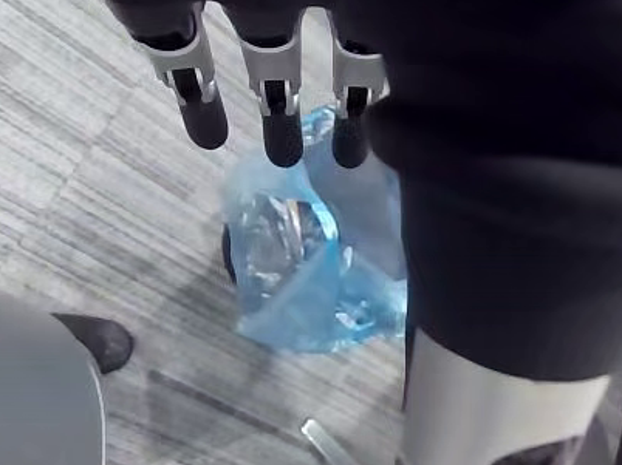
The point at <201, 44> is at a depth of twelve centimetres.
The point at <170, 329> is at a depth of sixty-one centimetres.
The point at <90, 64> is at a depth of sixty centimetres.
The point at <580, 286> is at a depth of six centimetres.
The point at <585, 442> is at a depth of eighty-five centimetres.
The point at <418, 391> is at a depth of nine centimetres.
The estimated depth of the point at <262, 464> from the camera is sixty-three centimetres.
